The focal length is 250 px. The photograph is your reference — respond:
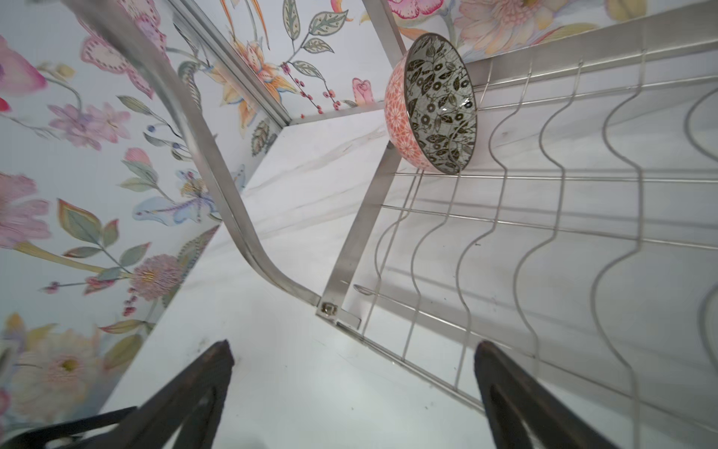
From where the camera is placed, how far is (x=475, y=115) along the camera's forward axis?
26.0 cm

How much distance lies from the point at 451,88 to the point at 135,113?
1.799 ft

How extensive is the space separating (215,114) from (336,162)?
0.33 metres

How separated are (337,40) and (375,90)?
10.1cm

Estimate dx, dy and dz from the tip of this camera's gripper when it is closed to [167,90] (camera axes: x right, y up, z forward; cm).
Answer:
(-8.6, 10.5, 2.1)

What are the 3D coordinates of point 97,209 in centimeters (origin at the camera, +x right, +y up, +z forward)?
(-45.3, 1.0, 44.7)

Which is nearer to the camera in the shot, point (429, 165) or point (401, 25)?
point (429, 165)

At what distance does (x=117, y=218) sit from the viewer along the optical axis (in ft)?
1.53

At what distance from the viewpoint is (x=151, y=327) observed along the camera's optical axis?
1.727ft

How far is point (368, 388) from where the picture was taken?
0.23 m

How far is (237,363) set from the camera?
32.4cm

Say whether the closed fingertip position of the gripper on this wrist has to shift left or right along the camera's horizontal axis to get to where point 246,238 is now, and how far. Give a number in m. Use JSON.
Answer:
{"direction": "left", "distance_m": 0.066}

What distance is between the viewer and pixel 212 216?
59.0cm

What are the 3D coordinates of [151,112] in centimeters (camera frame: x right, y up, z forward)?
(-38.4, 18.6, 48.2)

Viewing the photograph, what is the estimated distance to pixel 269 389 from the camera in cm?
28.0

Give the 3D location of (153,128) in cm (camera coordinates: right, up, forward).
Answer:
(-38.5, 15.9, 48.9)

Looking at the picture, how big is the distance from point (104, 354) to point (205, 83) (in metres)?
0.54

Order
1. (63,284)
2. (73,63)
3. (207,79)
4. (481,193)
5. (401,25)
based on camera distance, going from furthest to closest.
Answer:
(207,79)
(63,284)
(73,63)
(401,25)
(481,193)

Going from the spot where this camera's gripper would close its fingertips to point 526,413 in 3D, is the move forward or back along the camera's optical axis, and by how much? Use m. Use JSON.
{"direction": "back", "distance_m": 0.026}

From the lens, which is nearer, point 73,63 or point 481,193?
point 481,193

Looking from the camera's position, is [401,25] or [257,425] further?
[401,25]

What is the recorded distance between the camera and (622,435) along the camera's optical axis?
142mm

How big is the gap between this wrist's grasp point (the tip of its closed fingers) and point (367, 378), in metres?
0.16

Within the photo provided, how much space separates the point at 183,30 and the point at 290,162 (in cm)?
31.9

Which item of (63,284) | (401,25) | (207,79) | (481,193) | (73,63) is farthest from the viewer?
(207,79)

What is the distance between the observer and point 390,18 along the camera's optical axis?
0.809 ft

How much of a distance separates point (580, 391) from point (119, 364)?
712 millimetres
